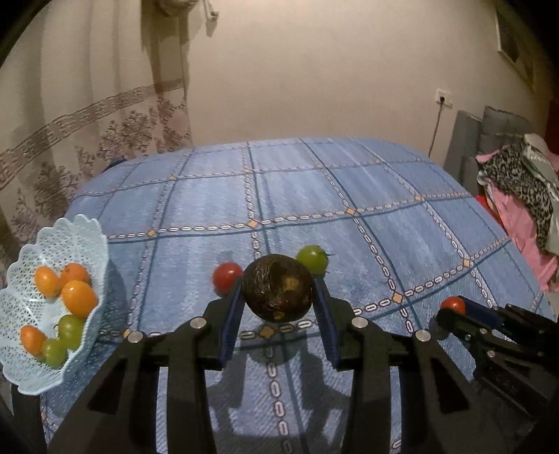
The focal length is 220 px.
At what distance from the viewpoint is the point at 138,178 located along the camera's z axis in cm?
33.3

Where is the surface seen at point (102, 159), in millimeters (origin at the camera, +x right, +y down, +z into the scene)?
(-481, -191, 424)

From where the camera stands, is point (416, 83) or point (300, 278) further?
point (416, 83)

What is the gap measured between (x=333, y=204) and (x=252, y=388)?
23.3 centimetres

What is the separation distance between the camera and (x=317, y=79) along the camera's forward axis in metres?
0.852

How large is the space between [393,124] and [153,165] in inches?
48.11

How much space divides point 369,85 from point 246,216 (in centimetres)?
109.0

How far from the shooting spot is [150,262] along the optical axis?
200mm

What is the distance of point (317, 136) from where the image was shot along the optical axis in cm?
105.1

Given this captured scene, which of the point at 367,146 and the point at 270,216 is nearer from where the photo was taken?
the point at 270,216

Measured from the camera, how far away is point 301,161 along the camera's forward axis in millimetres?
377

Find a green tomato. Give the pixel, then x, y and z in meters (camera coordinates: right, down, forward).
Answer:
(312, 259), at (0.030, 0.027, 0.186)

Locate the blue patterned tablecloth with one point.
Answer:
[349,196]

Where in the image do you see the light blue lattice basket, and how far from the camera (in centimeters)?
(94, 241), 16.8 centimeters

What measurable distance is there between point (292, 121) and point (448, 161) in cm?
117.5

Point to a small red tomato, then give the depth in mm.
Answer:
[227, 274], 174 mm

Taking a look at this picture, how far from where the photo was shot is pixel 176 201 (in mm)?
274

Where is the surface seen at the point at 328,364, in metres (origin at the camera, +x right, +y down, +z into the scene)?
(0.039, 0.103, 0.137)

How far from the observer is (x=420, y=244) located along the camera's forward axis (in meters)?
0.223

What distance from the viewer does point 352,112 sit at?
3.191 feet

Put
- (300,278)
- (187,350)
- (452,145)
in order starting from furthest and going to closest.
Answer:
(452,145) > (300,278) > (187,350)
